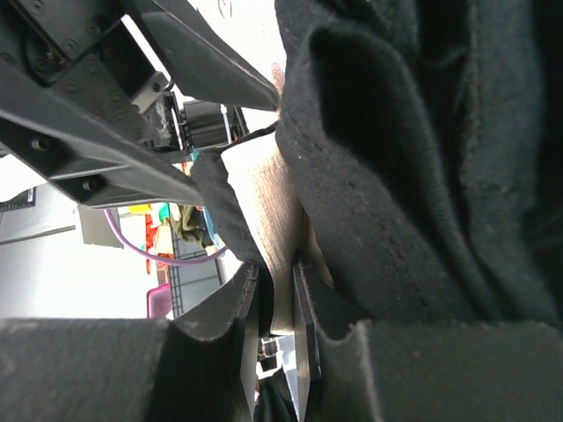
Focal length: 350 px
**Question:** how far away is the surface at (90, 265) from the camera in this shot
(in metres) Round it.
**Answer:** 3.1 m.

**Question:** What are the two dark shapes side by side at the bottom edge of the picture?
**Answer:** The gripper's fingers

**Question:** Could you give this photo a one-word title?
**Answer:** Gripping

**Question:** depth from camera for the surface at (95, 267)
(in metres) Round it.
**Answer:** 3.1 m.

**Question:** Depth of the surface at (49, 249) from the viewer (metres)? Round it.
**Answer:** 3.1 m.

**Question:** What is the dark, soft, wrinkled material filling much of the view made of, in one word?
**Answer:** Fabric

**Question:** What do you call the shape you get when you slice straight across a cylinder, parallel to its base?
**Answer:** Slicing a cylinder parallel to its circular base gives a circle.

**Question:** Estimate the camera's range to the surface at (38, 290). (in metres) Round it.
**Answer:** 3.0 m.

